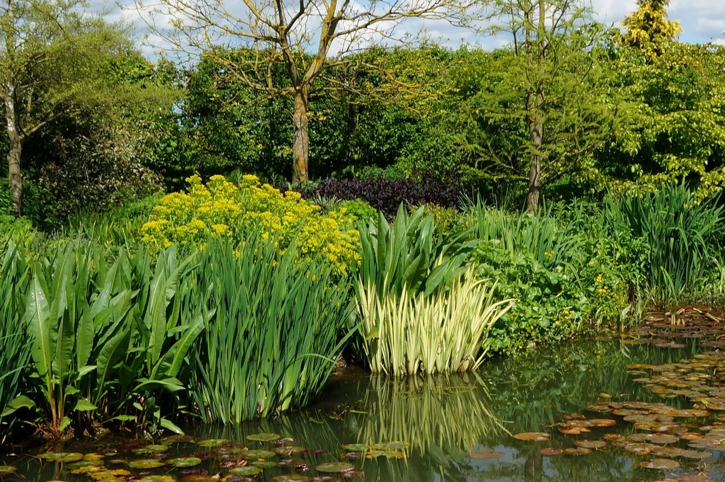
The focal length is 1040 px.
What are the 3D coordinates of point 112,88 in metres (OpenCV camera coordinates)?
(-3.66, -2.24, 16.09)

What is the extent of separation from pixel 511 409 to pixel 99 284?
111 inches

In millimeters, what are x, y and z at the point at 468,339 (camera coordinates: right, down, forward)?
(861, 802, 8408)

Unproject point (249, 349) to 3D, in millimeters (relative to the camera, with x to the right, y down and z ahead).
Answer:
(-691, 679, 6596)

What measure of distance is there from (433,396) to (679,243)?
16.0 ft

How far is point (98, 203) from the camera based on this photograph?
17.2m

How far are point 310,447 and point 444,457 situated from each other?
2.63 feet

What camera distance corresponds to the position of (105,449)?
6150mm

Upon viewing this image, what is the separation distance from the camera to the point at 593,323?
1006 centimetres

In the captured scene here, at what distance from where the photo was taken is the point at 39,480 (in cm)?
561

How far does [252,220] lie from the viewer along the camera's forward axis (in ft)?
27.5

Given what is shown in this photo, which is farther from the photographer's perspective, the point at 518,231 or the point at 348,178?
the point at 348,178

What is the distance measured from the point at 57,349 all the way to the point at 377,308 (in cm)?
282

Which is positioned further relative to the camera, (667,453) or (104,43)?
(104,43)

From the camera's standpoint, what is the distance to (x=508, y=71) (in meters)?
13.1

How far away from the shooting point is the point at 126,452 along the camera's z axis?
6.09 m

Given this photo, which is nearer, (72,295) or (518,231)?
(72,295)

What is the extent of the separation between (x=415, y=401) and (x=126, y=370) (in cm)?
210

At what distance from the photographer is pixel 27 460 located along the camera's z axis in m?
5.99

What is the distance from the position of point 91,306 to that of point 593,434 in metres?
3.07

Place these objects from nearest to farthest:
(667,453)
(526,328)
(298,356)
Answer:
1. (667,453)
2. (298,356)
3. (526,328)

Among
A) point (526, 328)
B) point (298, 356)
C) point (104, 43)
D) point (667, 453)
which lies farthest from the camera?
point (104, 43)

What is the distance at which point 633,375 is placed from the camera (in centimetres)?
793
